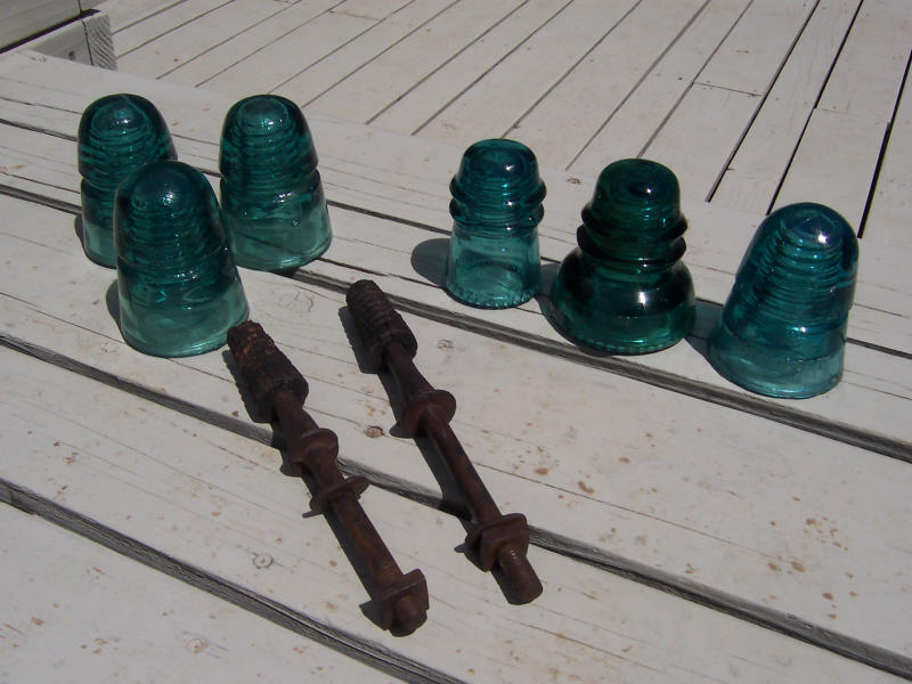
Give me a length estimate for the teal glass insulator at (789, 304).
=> 10.3 centimeters
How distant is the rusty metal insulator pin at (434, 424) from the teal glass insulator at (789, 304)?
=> 19.3 centimeters
